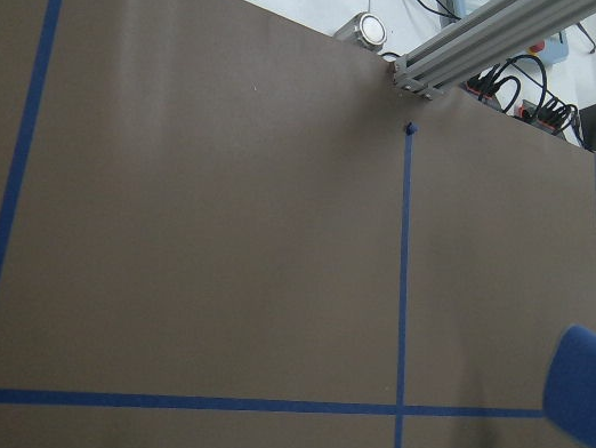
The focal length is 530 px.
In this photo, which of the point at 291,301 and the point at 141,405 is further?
the point at 291,301

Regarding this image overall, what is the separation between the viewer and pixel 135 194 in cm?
45.9

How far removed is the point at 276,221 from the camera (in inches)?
20.74

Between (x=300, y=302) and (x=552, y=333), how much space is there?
1.327 ft

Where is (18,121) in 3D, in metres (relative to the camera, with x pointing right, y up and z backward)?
(-0.219, 0.080, -0.421)

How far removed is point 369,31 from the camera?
2.347 ft

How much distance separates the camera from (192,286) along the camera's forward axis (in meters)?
0.470

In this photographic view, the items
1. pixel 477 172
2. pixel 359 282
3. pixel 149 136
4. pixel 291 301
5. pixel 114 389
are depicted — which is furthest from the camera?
pixel 477 172

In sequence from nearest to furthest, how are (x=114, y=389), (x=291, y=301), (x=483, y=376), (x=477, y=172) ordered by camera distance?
(x=114, y=389)
(x=291, y=301)
(x=483, y=376)
(x=477, y=172)

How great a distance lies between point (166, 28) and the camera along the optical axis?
0.501 m

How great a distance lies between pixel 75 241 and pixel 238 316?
0.154 m

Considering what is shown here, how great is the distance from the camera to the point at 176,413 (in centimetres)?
44.4

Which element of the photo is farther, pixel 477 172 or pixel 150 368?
pixel 477 172

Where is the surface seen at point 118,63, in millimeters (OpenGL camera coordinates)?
(-158, 141, -471)

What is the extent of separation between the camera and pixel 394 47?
0.806 metres

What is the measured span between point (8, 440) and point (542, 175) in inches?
28.50

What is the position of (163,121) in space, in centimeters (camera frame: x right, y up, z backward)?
(-12.1, 9.2, -48.3)

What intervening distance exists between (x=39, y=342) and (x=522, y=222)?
60.8 centimetres

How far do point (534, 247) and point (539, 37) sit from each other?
0.315 meters

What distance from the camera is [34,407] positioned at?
392 millimetres

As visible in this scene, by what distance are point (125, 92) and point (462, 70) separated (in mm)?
366

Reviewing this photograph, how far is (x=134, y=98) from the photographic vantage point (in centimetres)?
47.3

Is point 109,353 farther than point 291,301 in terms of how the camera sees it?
No
